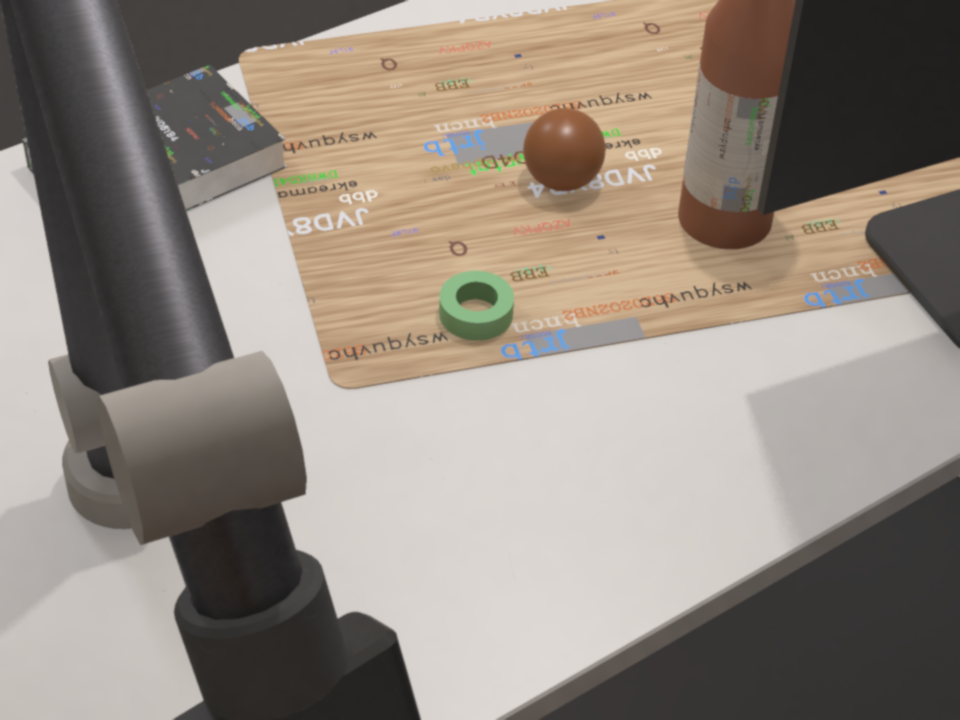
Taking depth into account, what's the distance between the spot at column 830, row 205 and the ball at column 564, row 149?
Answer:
23 cm.
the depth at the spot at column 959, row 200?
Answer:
149 cm.
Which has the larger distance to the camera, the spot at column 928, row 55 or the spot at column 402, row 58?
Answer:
The spot at column 402, row 58.
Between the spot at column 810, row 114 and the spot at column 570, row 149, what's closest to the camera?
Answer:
The spot at column 810, row 114.
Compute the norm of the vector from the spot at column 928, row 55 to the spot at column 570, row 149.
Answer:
32 cm.
